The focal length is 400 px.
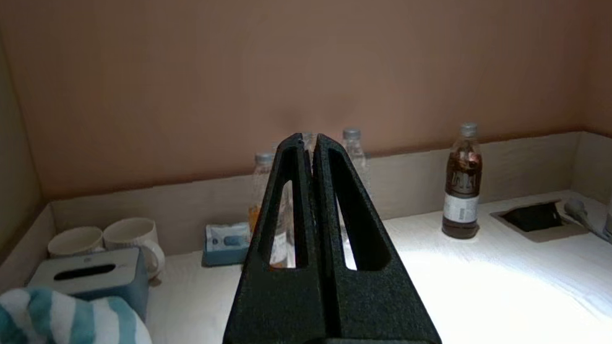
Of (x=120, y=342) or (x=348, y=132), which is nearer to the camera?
(x=120, y=342)

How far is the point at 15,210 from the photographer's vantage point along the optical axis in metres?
0.582

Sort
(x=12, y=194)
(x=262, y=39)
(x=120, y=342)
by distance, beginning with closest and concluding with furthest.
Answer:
(x=120, y=342)
(x=12, y=194)
(x=262, y=39)

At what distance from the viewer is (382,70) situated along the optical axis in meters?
0.821

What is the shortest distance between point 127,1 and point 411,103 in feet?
1.914

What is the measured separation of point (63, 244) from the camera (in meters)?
0.664

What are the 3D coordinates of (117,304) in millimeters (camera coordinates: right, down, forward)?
(-259, 181, 530)

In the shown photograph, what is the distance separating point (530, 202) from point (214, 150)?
0.744m

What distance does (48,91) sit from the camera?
0.634 meters

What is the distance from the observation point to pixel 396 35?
804mm

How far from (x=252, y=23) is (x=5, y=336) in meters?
0.591

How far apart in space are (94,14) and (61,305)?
17.76 inches

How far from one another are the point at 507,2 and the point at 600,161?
1.411 feet

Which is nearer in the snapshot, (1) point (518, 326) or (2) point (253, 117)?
(1) point (518, 326)

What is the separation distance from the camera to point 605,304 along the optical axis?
64.9 cm

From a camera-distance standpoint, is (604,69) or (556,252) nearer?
(556,252)

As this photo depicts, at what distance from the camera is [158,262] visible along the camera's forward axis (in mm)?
690

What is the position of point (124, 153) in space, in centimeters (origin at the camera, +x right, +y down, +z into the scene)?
(-33.8, -3.5, 71.7)

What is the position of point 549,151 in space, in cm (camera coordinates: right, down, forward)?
(57.1, -4.8, 99.1)

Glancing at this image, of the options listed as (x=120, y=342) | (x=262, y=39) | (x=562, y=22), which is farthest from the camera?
(x=562, y=22)

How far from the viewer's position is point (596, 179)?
3.229 ft

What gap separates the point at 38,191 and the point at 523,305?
0.827 metres

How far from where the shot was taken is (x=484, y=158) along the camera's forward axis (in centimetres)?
93.8
